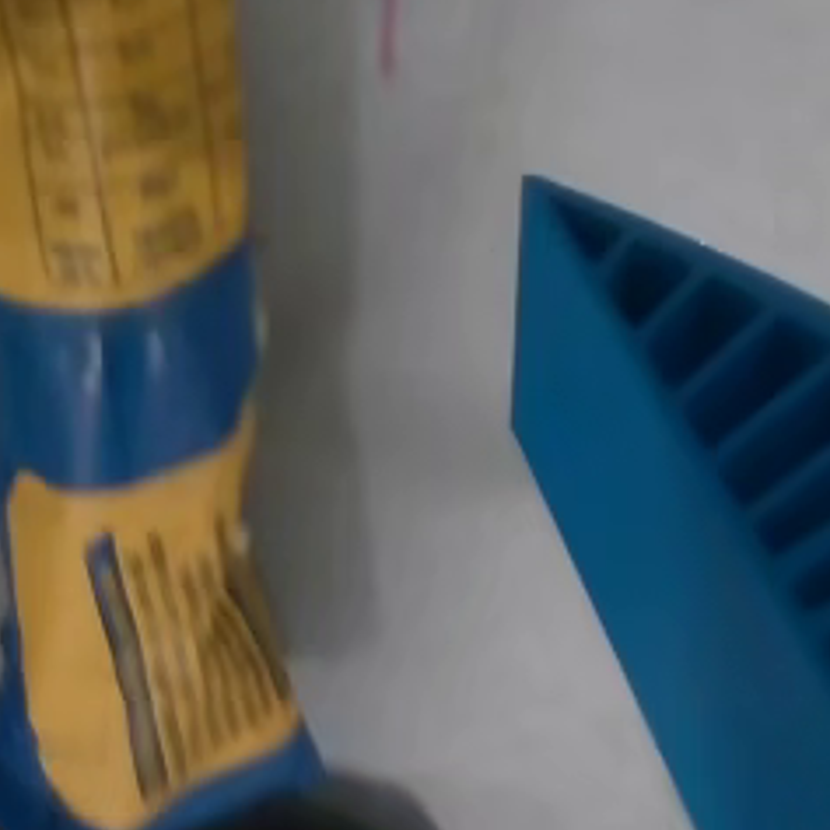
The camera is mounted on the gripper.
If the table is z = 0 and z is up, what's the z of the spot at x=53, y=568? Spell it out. Three centimetres.
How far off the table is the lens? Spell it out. Twenty-three centimetres.
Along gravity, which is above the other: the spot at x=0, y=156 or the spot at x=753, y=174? The spot at x=0, y=156.
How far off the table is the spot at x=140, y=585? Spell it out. Three centimetres.
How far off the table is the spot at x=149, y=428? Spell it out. Three centimetres.
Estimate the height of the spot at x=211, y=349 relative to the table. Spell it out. Three centimetres.
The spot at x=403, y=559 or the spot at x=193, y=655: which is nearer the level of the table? The spot at x=403, y=559.
